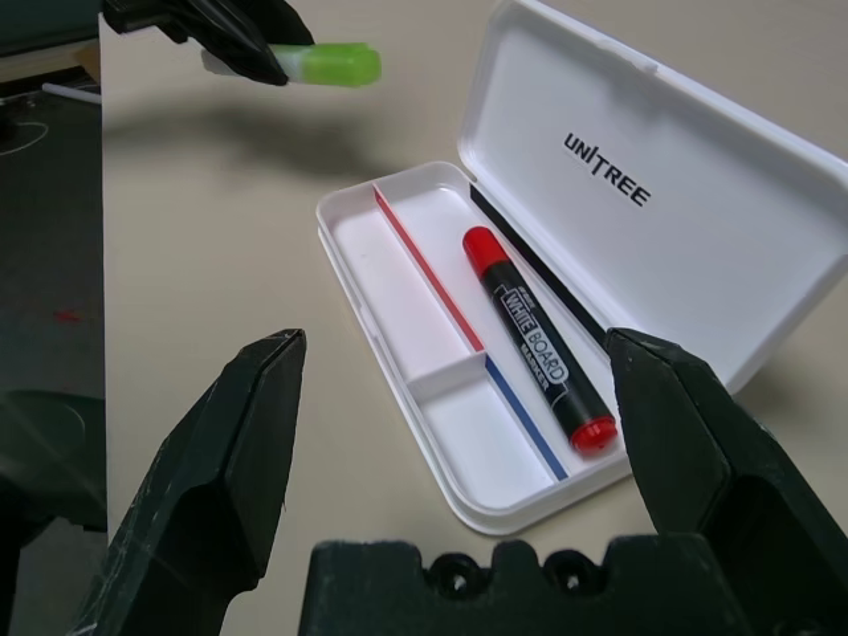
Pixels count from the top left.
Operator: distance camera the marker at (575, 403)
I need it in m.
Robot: 0.184 metres
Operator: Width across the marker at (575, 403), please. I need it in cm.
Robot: 1.6 centimetres
